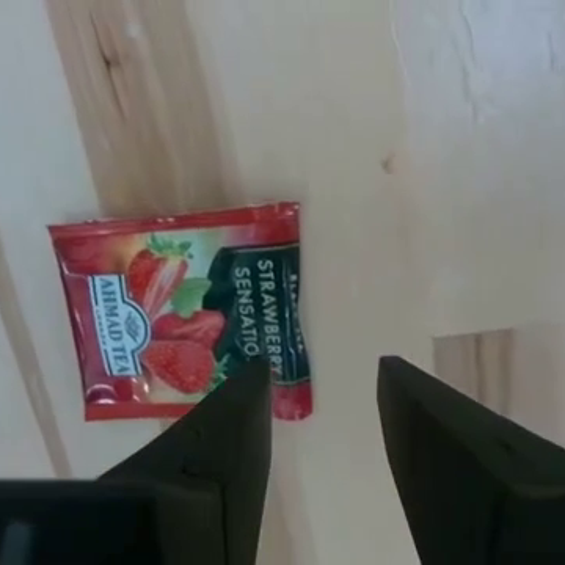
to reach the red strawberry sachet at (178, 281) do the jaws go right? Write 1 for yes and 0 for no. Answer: 0
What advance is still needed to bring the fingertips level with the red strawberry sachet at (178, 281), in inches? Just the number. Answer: 1.8
